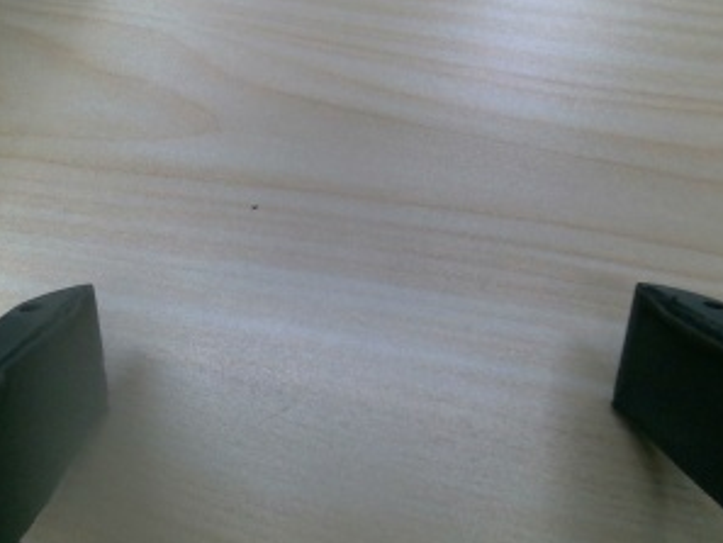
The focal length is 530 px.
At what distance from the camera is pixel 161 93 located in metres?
0.128

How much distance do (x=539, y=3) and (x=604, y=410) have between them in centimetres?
11.3

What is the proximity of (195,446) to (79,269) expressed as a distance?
45 mm

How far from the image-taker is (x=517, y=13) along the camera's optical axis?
15.0 centimetres

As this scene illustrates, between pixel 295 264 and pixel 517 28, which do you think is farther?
pixel 517 28

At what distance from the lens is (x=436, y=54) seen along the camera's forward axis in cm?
14.1

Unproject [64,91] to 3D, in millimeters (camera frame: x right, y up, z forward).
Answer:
(-75, 45, 126)

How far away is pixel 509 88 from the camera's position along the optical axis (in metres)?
0.137

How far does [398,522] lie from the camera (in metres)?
0.089

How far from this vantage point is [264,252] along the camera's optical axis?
4.34 inches

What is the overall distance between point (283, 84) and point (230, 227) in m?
0.044

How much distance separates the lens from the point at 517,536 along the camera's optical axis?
0.090m

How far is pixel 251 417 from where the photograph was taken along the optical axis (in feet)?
0.311

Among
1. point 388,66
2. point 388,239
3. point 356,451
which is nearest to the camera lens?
point 356,451

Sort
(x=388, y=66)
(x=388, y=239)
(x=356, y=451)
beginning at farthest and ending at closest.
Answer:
(x=388, y=66) → (x=388, y=239) → (x=356, y=451)

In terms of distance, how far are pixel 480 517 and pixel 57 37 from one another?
15.2cm

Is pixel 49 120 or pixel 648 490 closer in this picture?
pixel 648 490

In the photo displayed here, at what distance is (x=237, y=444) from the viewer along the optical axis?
9.2cm

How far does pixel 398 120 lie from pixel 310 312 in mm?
54

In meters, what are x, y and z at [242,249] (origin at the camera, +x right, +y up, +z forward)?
(-0.025, 0.005, 0.110)

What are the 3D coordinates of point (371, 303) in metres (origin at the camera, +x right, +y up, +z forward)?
(0.002, -0.006, 0.107)

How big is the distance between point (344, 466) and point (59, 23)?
5.38 inches
